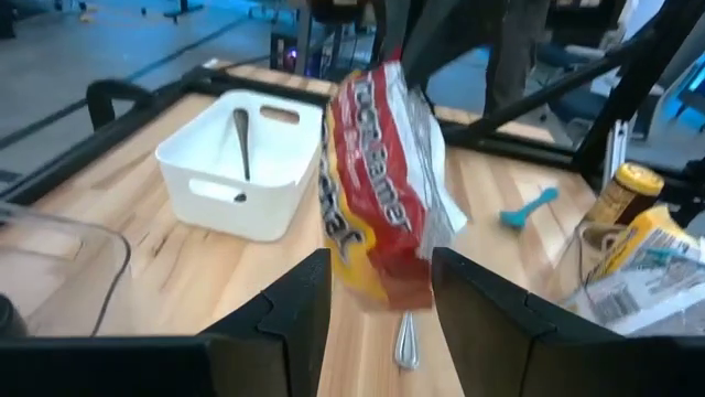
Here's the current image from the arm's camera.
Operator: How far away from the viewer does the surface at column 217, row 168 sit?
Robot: 46 centimeters
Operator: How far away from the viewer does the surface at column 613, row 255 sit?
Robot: 32 centimeters
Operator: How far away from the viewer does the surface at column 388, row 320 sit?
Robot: 33 centimeters
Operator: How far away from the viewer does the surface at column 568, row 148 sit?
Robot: 67 centimeters
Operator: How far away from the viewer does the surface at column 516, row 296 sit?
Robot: 7 centimeters
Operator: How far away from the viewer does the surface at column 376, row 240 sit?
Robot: 12 centimeters
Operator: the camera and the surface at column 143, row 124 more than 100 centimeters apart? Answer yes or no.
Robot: no
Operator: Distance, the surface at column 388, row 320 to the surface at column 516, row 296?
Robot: 28 centimeters
